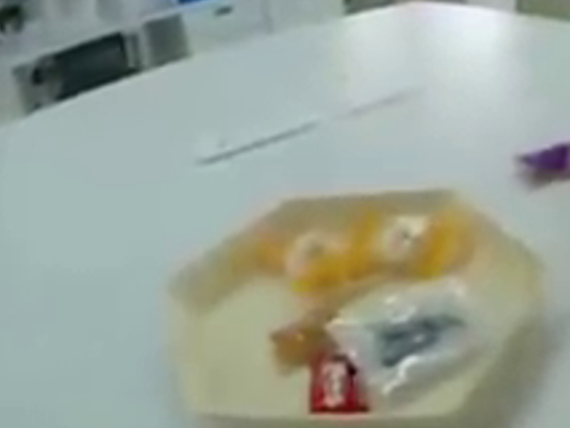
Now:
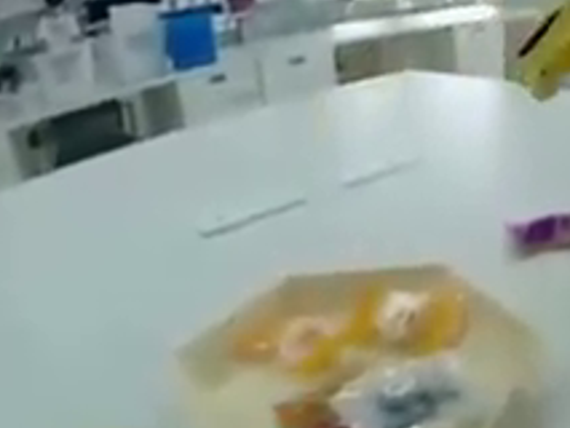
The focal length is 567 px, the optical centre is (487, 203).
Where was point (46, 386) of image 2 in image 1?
[41, 318]
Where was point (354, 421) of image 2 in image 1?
[352, 349]
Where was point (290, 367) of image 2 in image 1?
[290, 292]
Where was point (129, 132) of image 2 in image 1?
[133, 64]
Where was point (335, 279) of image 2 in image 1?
[339, 202]
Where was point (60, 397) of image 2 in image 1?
[55, 328]
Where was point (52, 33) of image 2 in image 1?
out of view
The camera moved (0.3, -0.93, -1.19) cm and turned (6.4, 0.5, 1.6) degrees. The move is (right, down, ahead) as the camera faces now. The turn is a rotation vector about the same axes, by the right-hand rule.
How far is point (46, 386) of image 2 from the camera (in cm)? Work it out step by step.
In image 1: (41, 318)
Lens distortion: too large to triangulate
Depth by eye ≈ 31.0 cm
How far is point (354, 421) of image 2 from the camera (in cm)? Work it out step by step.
In image 1: (352, 349)
Lens distortion: too large to triangulate
Depth by eye ≈ 27.2 cm
